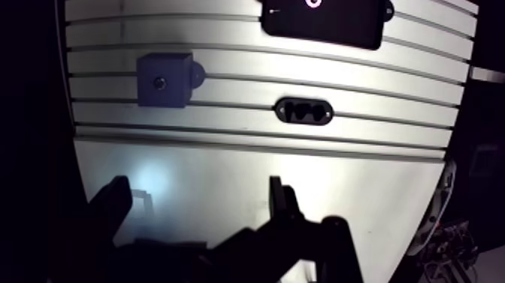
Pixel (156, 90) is 6.9 centimeters above the table.
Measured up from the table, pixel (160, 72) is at 7.0 centimeters.
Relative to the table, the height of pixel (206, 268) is 41.7 centimeters.
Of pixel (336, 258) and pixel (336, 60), pixel (336, 60) is lower.
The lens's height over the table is 48.0 centimeters.
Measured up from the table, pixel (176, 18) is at 0.0 centimeters.
